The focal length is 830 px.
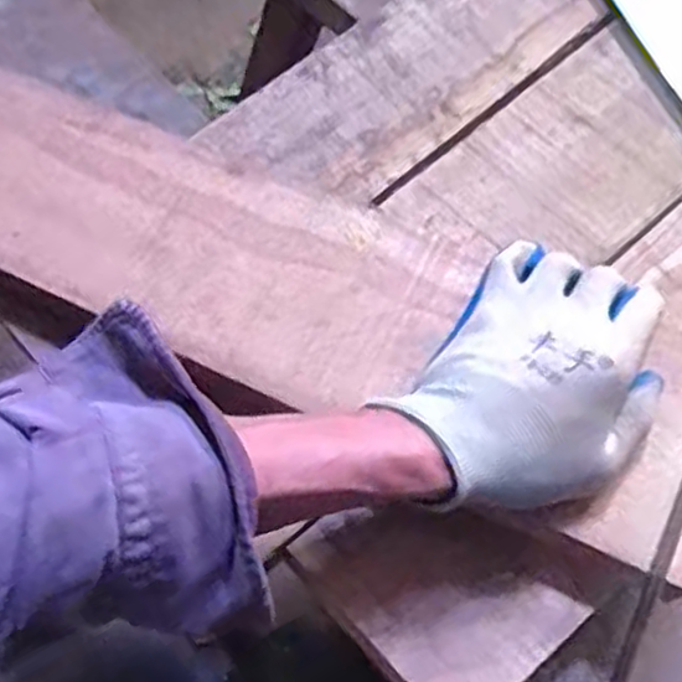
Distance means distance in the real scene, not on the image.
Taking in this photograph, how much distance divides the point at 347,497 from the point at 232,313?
6.05 inches

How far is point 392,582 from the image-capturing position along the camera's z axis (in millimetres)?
429

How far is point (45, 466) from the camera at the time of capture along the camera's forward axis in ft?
0.955

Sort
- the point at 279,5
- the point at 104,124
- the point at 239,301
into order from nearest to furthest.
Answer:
1. the point at 239,301
2. the point at 104,124
3. the point at 279,5

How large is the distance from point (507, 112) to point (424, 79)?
2.36 inches

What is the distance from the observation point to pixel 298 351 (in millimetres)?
457

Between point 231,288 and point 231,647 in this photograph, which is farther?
point 231,647

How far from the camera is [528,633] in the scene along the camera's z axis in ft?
1.372

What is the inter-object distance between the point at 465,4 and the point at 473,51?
43mm

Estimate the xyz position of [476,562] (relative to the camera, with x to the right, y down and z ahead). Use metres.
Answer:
(0.072, 0.119, 0.432)

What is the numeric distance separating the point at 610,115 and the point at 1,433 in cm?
44.8

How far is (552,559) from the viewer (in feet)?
1.409

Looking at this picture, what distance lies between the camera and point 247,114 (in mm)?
577

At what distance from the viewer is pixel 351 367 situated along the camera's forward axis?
0.452 m

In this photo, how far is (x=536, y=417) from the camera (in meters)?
0.392

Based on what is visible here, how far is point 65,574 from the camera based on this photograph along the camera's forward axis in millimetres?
297

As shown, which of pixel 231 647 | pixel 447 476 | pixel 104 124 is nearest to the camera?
pixel 447 476

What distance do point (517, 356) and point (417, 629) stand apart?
148 mm

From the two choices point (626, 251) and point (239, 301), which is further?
point (626, 251)

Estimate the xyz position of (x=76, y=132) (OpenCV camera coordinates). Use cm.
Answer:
(-16.3, -12.5, 52.3)

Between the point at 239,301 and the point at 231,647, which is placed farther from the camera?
the point at 231,647

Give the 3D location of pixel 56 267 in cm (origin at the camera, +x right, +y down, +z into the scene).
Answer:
(-16.5, -4.1, 48.0)

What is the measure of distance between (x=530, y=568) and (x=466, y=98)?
320 mm
